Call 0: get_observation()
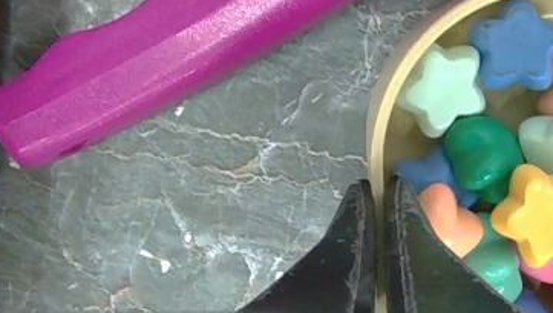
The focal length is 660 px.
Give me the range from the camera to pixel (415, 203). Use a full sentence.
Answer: From where the picture was taken, pixel (415, 203) is about 12.7 centimeters away.
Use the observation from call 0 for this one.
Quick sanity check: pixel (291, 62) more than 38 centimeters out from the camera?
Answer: No
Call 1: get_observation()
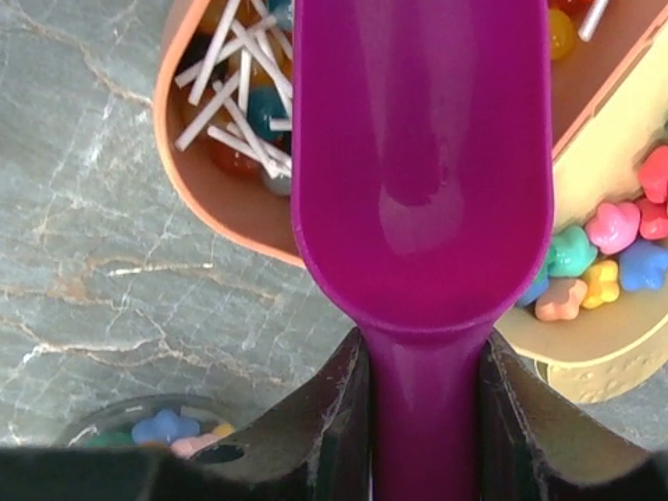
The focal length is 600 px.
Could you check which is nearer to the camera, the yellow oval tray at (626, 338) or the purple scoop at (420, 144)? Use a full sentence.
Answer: Between the purple scoop at (420, 144) and the yellow oval tray at (626, 338), the nearer to the camera turns out to be the purple scoop.
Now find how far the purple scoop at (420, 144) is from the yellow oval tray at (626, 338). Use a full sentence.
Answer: The Euclidean distance from the yellow oval tray at (626, 338) to the purple scoop at (420, 144) measures 14.1 centimeters.
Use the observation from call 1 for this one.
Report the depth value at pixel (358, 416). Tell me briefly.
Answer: Looking through the camera, pixel (358, 416) is about 9.9 centimeters away.
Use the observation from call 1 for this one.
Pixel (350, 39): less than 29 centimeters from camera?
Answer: Yes
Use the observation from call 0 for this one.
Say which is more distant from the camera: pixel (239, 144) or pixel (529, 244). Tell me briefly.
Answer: For pixel (239, 144) versus pixel (529, 244), the deeper object is pixel (239, 144).
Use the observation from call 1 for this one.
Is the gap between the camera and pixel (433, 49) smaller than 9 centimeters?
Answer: No
